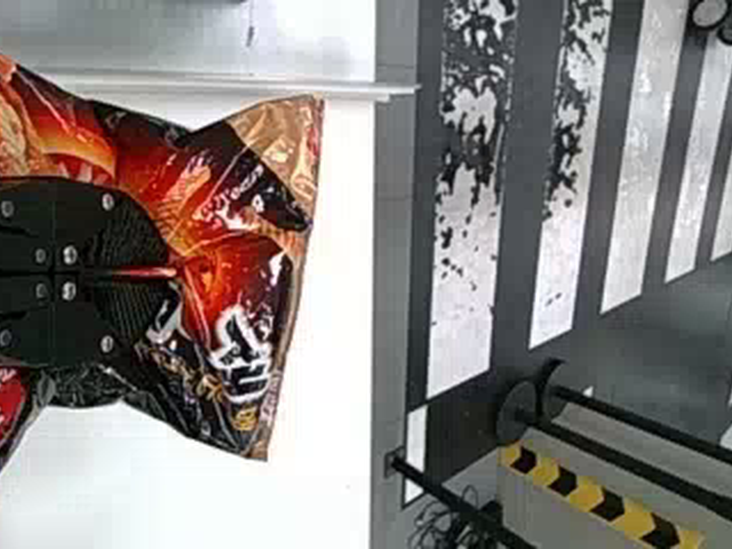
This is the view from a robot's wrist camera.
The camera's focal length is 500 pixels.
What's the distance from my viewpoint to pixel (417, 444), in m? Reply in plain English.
1.97 meters or so.
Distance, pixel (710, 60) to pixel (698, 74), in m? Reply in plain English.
About 0.16 meters apart.
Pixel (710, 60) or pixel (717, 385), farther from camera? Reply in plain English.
Pixel (717, 385) is more distant.
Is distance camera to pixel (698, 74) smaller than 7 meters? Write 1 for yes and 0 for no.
1
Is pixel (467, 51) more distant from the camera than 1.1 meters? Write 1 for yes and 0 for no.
1
